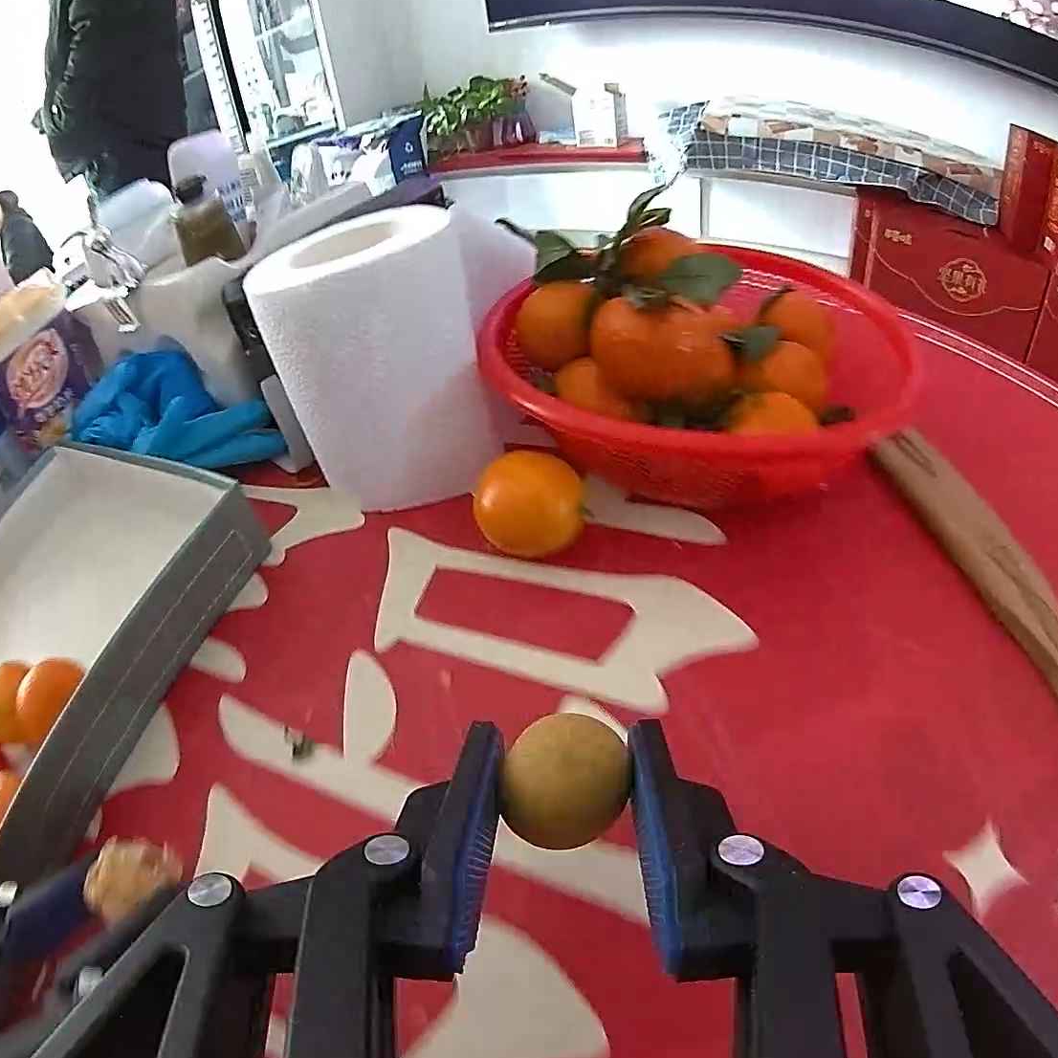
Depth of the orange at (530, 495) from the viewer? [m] 0.180 m.
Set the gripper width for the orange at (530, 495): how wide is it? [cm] 3.5 cm.
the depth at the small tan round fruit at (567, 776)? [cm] 9.8 cm.
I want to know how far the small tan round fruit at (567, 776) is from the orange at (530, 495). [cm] 10.2 cm.
